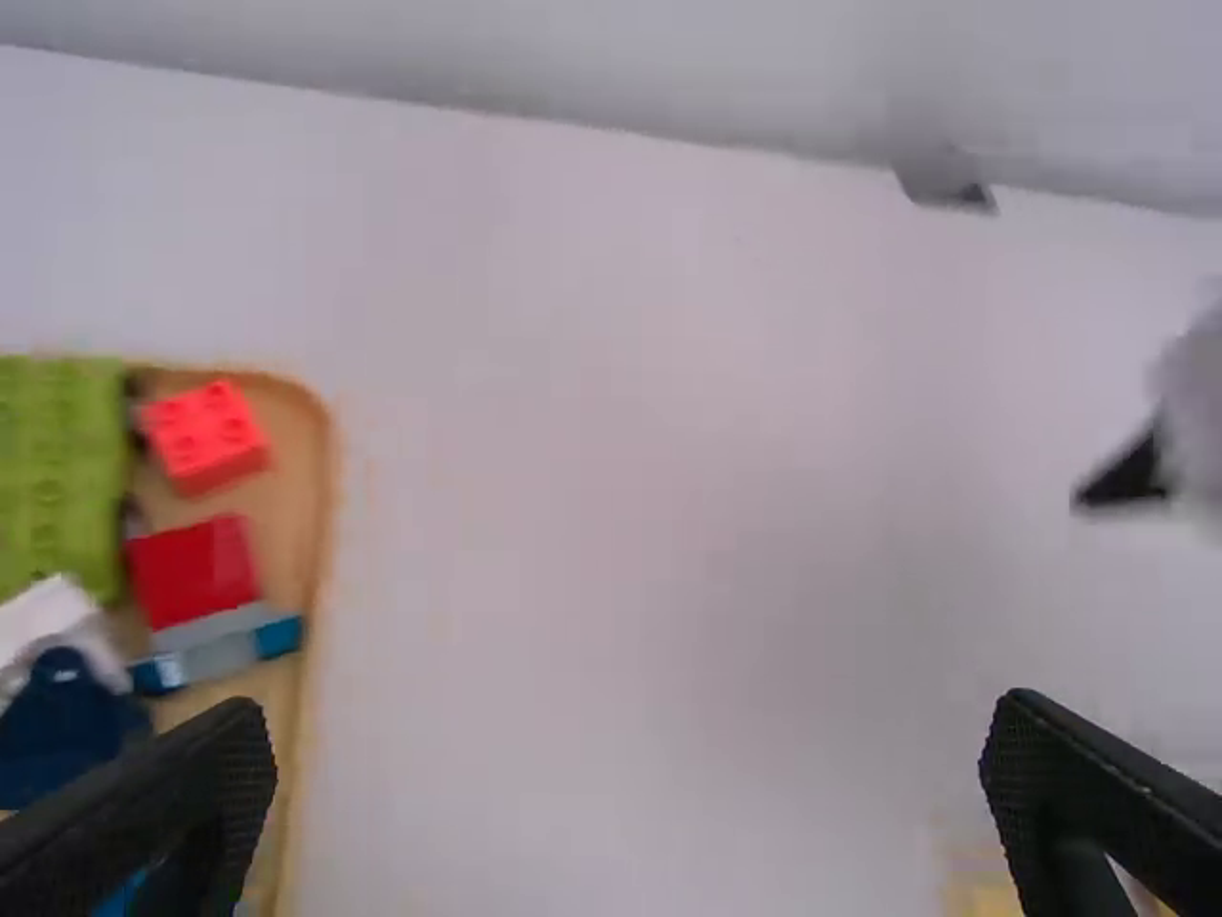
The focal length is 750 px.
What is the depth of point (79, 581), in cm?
22.3
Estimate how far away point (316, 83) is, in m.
0.407
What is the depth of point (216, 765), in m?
0.082
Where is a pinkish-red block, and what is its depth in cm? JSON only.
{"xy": [210, 444], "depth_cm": 26.0}
